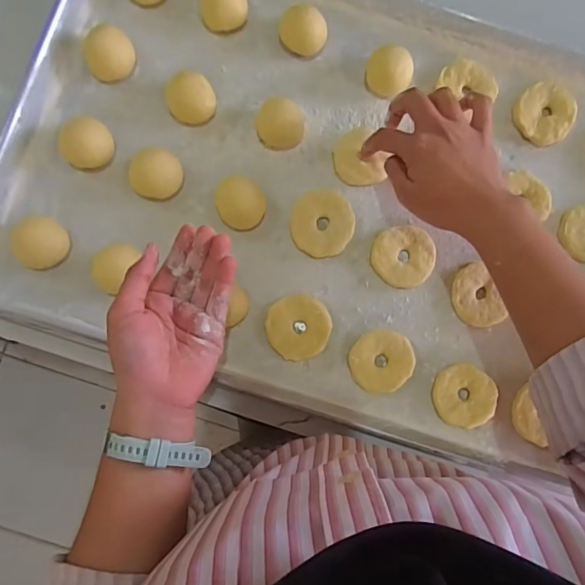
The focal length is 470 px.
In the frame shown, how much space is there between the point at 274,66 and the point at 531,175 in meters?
0.268

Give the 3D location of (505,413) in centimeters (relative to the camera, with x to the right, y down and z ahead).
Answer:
(20.0, 11.4, 42.0)

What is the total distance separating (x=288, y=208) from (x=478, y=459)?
0.934 ft

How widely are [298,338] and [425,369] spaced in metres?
0.122

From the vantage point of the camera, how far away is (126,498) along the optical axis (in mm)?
308

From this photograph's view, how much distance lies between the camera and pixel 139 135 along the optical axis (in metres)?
0.480

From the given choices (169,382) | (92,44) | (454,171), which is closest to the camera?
(169,382)

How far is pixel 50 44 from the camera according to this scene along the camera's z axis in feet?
1.533

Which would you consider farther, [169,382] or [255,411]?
[255,411]

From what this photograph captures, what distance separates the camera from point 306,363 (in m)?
0.433

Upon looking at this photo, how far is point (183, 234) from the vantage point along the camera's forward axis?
367 mm

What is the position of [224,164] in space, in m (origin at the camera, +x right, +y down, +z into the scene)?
(-0.061, -0.116, 0.464)

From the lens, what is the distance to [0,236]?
0.452m

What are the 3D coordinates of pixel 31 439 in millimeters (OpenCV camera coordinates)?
(-707, 408, 1328)

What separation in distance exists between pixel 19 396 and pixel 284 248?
46.05 inches

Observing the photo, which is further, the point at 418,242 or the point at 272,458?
the point at 418,242

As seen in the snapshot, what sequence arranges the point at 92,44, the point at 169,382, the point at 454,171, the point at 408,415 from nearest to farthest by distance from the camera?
1. the point at 169,382
2. the point at 454,171
3. the point at 408,415
4. the point at 92,44

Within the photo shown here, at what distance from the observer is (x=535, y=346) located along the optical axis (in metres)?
0.339

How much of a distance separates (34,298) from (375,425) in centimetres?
32.8

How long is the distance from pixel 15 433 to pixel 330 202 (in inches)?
49.46

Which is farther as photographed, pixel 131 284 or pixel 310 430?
pixel 310 430

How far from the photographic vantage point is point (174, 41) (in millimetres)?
492

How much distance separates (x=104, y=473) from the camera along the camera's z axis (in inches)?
12.61
